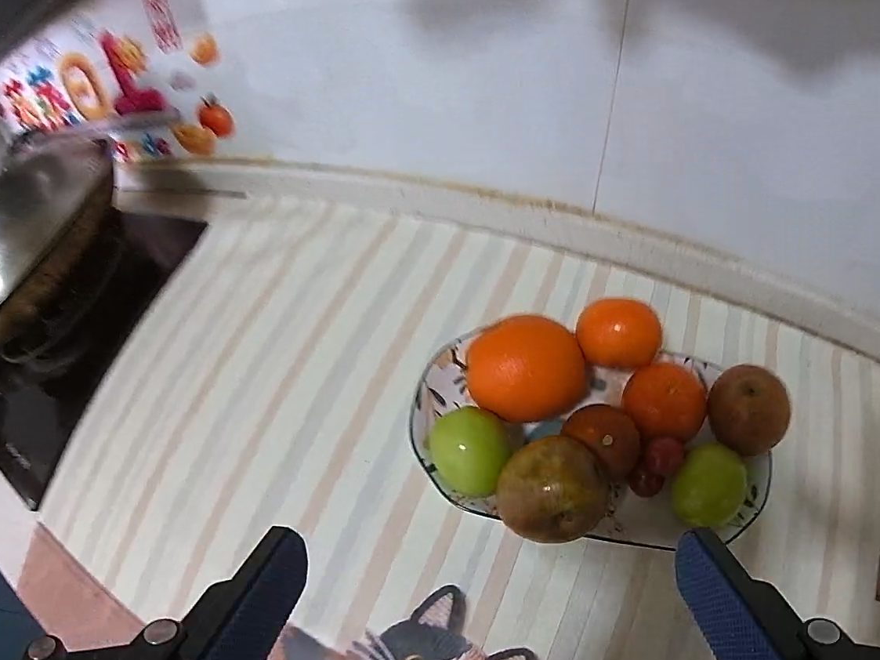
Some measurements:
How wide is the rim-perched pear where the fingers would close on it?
approx. 7 centimeters
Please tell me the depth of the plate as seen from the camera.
approx. 31 centimeters
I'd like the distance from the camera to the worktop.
approx. 40 centimeters
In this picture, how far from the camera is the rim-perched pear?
approx. 26 centimeters
